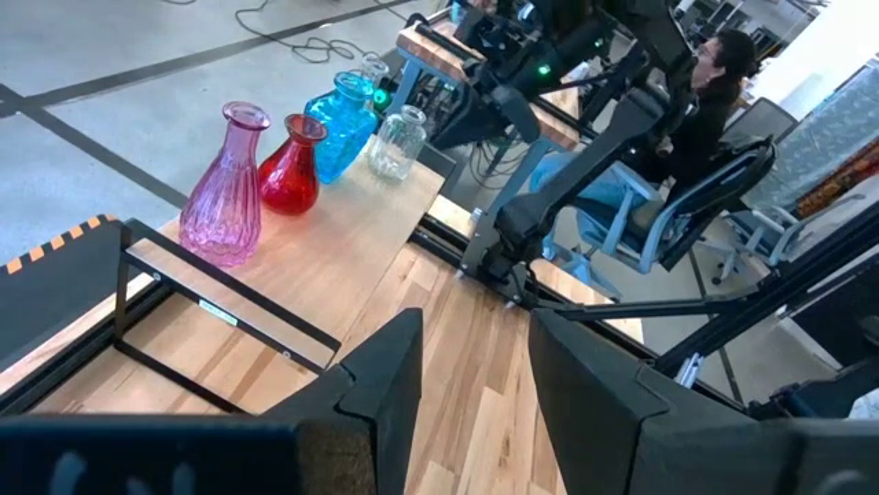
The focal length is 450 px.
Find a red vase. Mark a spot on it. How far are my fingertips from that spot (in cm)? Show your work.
Where the fingertips would meet: at (483, 329), depth ~ 11.0 cm
Red vase: at (289, 172), depth ~ 46.8 cm
Ahead = object depth - fingertip depth = 46.8 - 11.0 = 35.8 cm
Right of the fingertips ~ -17.1 cm
Down from the fingertips ~ -10.2 cm
Distance = sqrt(ahead**2 + right**2 + down**2) = sqrt(35.8**2 + (-17.1)**2 + (-10.2)**2) = 41.0 cm
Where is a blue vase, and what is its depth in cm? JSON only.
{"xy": [337, 109], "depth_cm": 50.5}
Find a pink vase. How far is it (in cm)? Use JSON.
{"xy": [221, 211], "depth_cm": 38.3}
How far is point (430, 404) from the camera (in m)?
0.586
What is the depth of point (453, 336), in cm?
69.3
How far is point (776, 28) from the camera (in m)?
4.239
